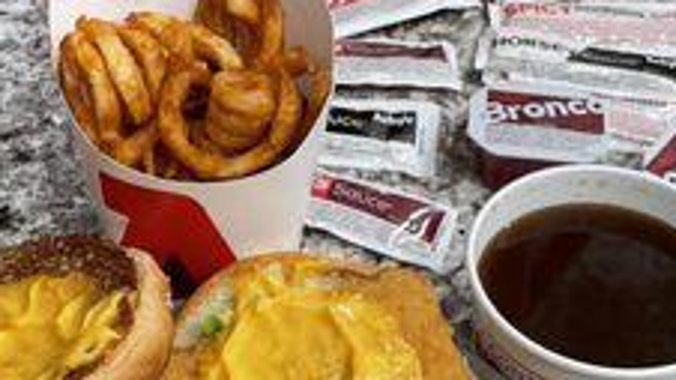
From this vantage point, how far off is the curly fry at column 219, row 160, in millimetres? Answer: It's roughly 600mm from the lens.
For my lab report, what is the width of the curly fry at column 219, row 160, in millimetres? Answer: It measures about 41mm.
